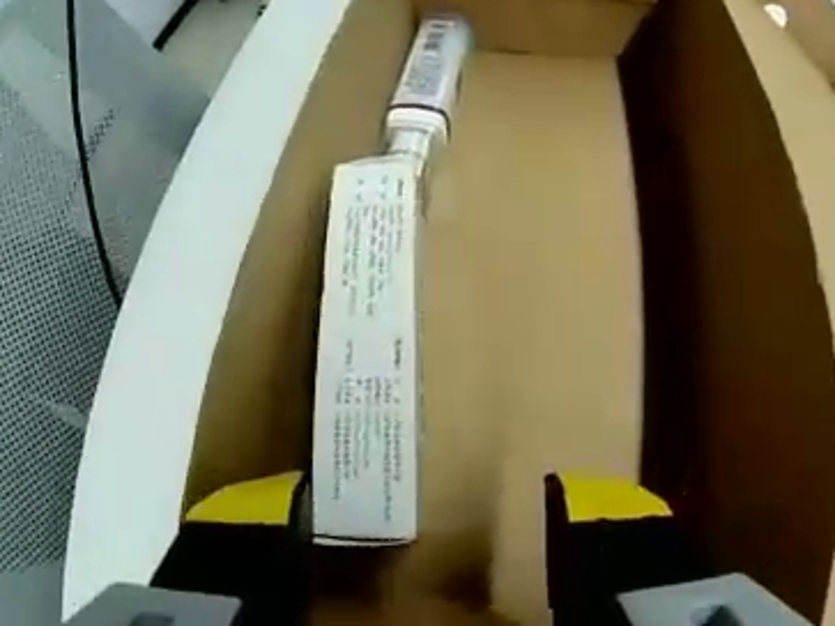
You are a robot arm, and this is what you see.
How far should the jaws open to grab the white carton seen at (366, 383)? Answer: 2.8cm
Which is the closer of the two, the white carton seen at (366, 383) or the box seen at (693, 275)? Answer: the white carton
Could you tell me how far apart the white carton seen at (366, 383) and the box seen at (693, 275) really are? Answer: 13.7cm
